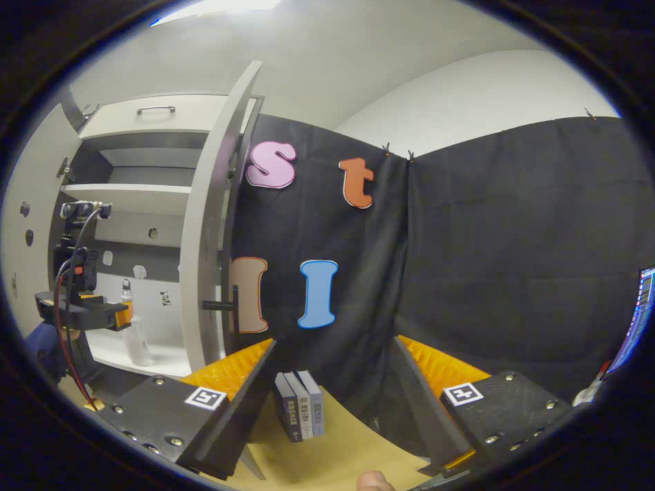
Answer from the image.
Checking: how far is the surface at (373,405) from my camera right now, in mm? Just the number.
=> 886
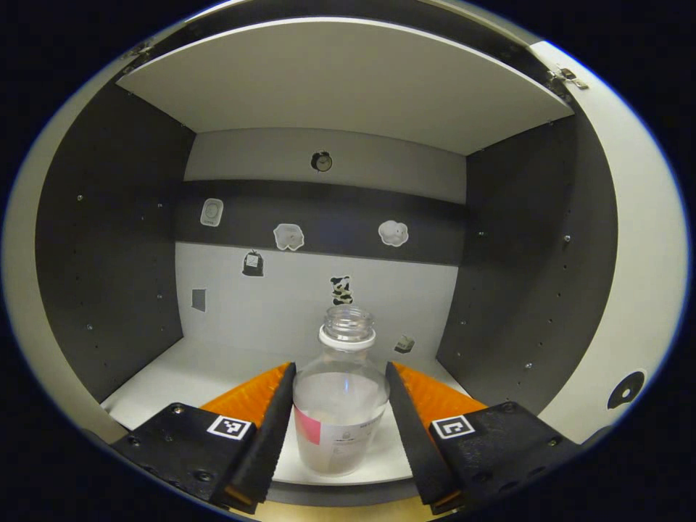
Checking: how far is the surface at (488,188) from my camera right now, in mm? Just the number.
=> 290
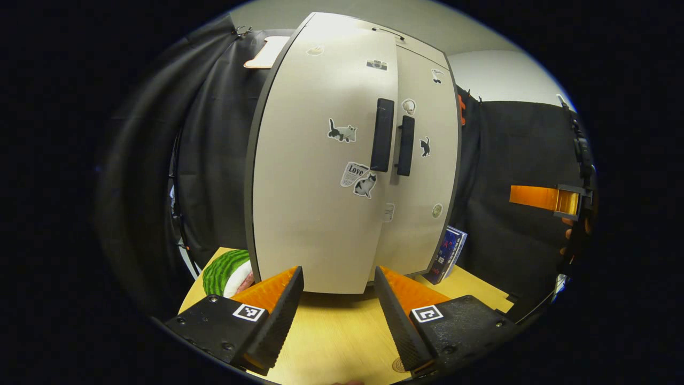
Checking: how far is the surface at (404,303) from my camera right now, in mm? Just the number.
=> 83
